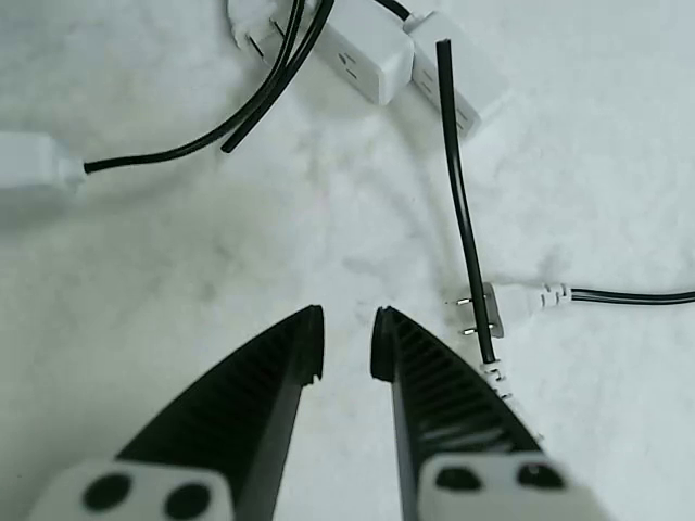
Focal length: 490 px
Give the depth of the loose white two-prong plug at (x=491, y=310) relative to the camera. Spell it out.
Two hundred seven millimetres.
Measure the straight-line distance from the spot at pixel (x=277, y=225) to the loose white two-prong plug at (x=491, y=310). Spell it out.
Ninety-eight millimetres.
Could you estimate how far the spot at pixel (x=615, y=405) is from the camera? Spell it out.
Two hundred ten millimetres.
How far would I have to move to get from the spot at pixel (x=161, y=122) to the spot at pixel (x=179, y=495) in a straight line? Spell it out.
One hundred eighty-five millimetres.
